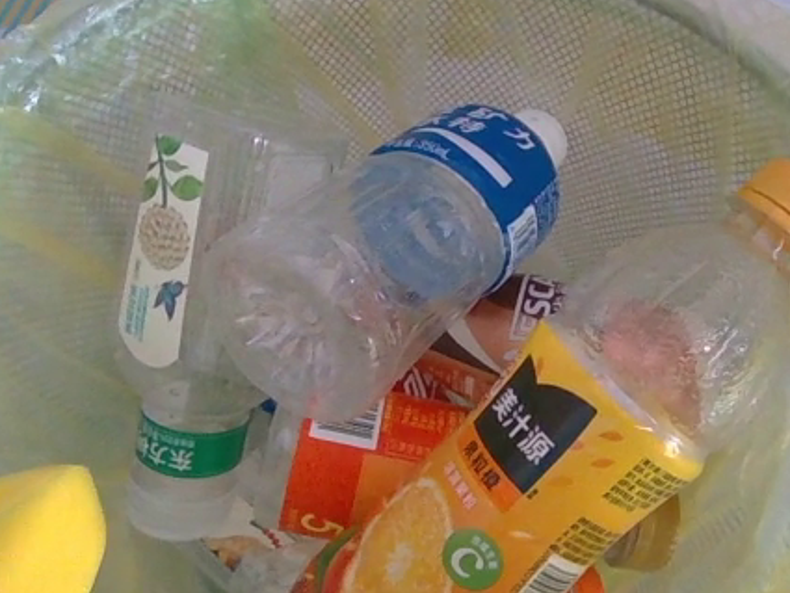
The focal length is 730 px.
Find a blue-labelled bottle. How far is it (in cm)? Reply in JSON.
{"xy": [341, 285], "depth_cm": 20.6}
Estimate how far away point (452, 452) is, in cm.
21.1
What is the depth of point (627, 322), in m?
0.197
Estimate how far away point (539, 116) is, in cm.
30.5
